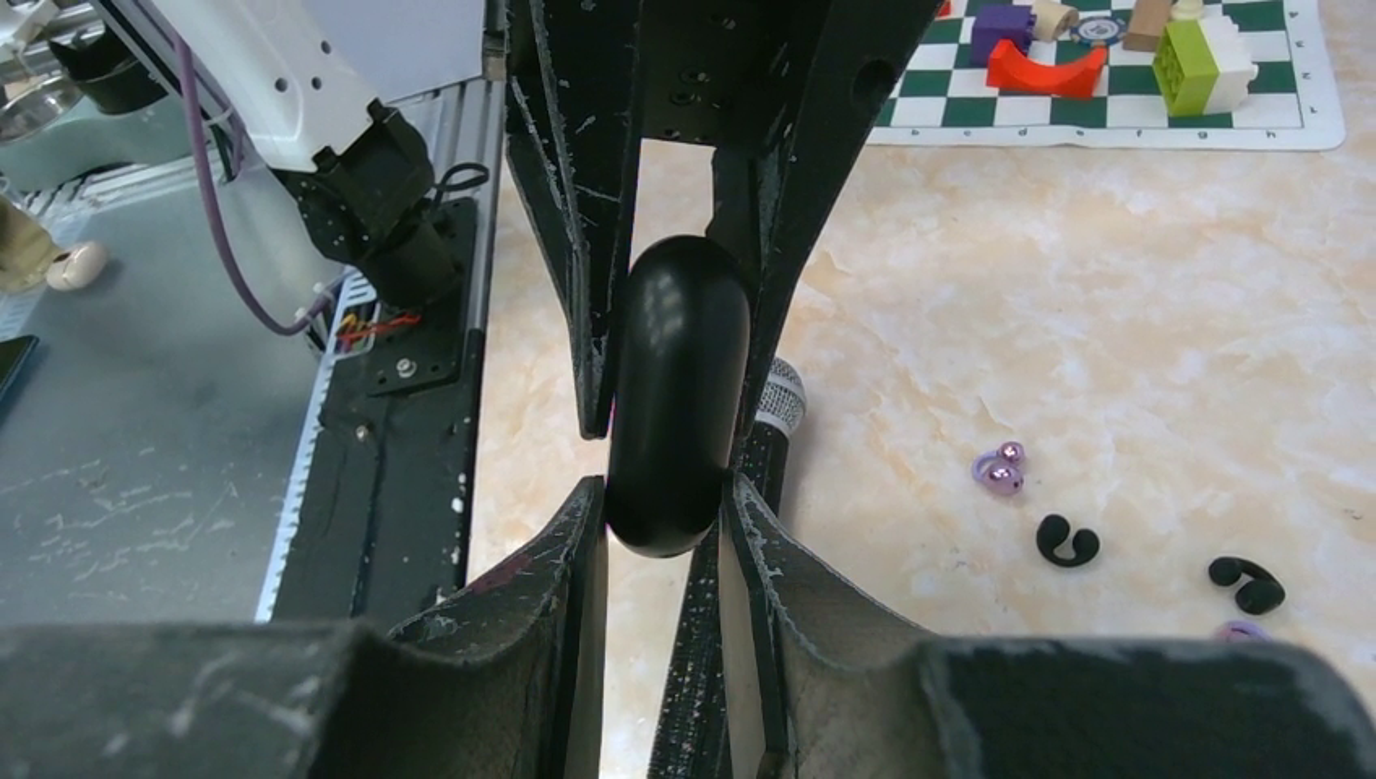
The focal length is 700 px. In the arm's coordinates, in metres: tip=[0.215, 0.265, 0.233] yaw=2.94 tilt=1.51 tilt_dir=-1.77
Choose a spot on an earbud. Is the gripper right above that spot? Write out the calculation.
Earbud: at (1258, 599)
Spot straight below the gripper: (669, 491)
Offset right in the picture ≈ 0.215 m
Offset up in the picture ≈ 0.034 m, after correcting for the viewing angle (in raw pixels, the point is below the landing spot)
Picture right, in the arm's axes = (cos(yaw), sin(yaw)) = (cos(2.94), sin(2.94)) = (-0.980, 0.200)
Picture up, in the arm's axes = (-sin(yaw), cos(yaw)) = (-0.200, -0.980)
Move = offset right × picture right + offset up × picture up = 0.215 × (-0.980, 0.200) + 0.034 × (-0.200, -0.980) = (-0.217, 0.010) m
Target = tip + move = (0.215, 0.265) + (-0.217, 0.010) = (-0.002, 0.275) m
Distance to move = √((-0.217)² + 0.010²) = 0.217 m
Lined up (within 0.02 m)? 0.217 ≥ 0.02, so no
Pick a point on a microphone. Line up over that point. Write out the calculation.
Microphone: at (781, 413)
Spot straight below the gripper: (669, 491)
Offset right in the picture ≈ 0.021 m
Offset up in the picture ≈ 0.142 m
Picture right, in the arm's axes = (cos(yaw), sin(yaw)) = (cos(2.94), sin(2.94)) = (-0.980, 0.200)
Picture up, in the arm's axes = (-sin(yaw), cos(yaw)) = (-0.200, -0.980)
Move = offset right × picture right + offset up × picture up = 0.021 × (-0.980, 0.200) + 0.142 × (-0.200, -0.980) = (-0.049, -0.135) m
Target = tip + move = (0.215, 0.265) + (-0.049, -0.135) = (0.166, 0.130) m
Distance to move = √((-0.049)² + (-0.135)²) = 0.144 m
Lined up before the move (within 0.02 m)? 0.144 ≥ 0.02, so no
